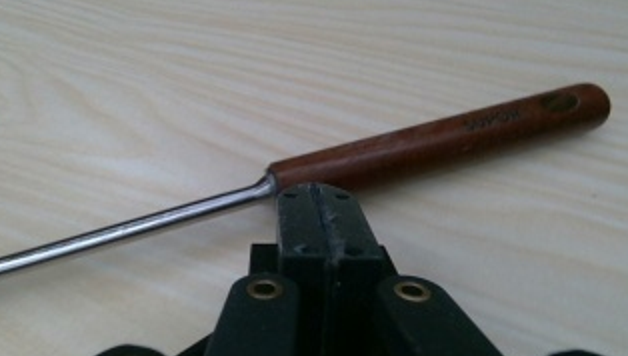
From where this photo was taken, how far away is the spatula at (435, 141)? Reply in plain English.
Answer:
About 150 millimeters from the camera.
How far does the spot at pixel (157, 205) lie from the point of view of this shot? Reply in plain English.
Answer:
I'd estimate 152 millimeters.
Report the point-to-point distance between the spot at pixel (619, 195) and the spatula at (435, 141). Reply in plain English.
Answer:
About 67 millimeters.
